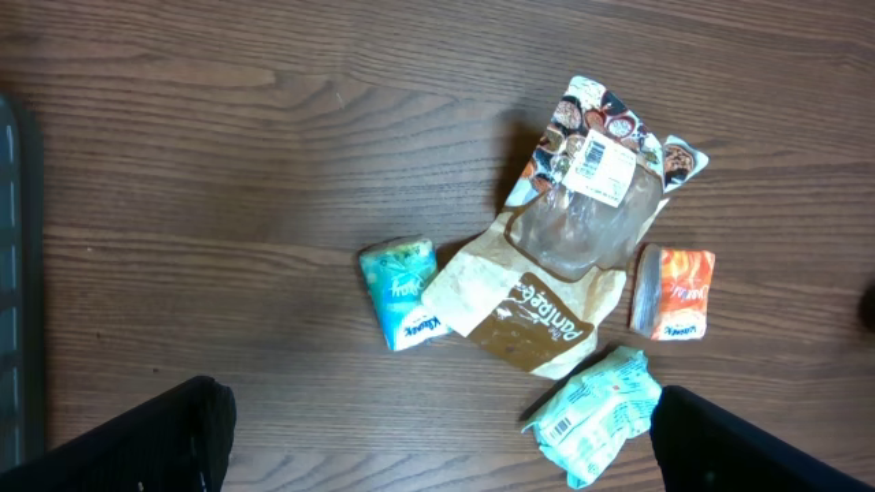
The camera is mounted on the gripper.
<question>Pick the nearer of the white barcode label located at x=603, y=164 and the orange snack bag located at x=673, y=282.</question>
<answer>the white barcode label</answer>
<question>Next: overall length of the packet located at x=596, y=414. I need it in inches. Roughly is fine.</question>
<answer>4 inches</answer>
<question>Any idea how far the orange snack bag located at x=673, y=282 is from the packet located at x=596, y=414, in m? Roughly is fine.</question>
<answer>0.12 metres</answer>
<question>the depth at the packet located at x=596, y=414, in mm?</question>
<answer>359 millimetres</answer>
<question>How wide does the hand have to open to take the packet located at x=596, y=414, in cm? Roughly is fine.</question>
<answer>7 centimetres</answer>
